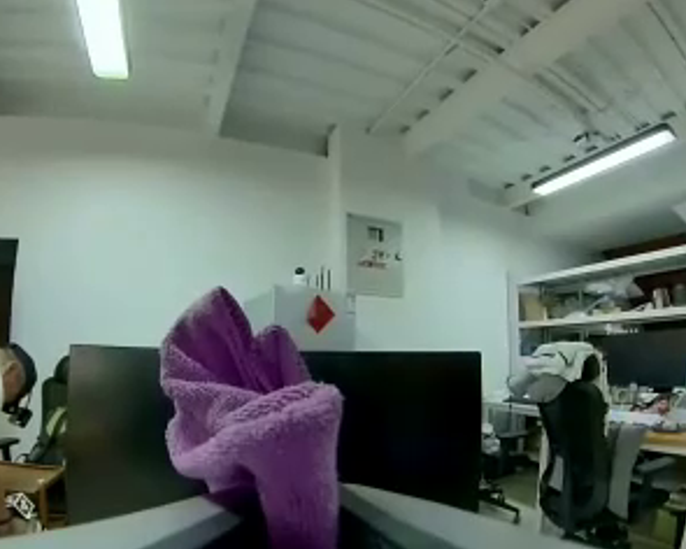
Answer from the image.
Input: How far from the camera would you say point (501, 352) is?
(a) 8.4 metres
(b) 3.0 metres
(c) 13.9 metres
(d) 5.0 metres
Output: (b) 3.0 metres
Input: Find the real distance, not the image one, between the purple cloth seen at (261, 431) and point (501, 352).
(a) 3.4 metres
(b) 1.4 metres
(c) 2.2 metres
(d) 5.2 metres
Output: (a) 3.4 metres
Input: Distance of point (426, 115) from the lens?
(a) 1.5 metres
(b) 2.4 metres
(c) 0.9 metres
(d) 0.5 metres
Output: (b) 2.4 metres
Input: Depth reading at point (19, 471)?
(a) 0.5 metres
(b) 1.2 metres
(c) 0.8 metres
(d) 1.8 metres
Output: (c) 0.8 metres
Input: Taking depth into account, what's the distance between point (575, 233) and point (552, 519)?
(a) 0.3 metres
(b) 0.7 metres
(c) 3.1 metres
(d) 1.5 metres
Output: (c) 3.1 metres
Input: I want to know how far point (552, 519) is from the camera.
(a) 0.7 metres
(b) 4.3 metres
(c) 2.3 metres
(d) 1.3 metres
Output: (d) 1.3 metres
Input: How far into the scene is point (575, 233), counting from the camera?
(a) 3.4 metres
(b) 1.6 metres
Output: (a) 3.4 metres
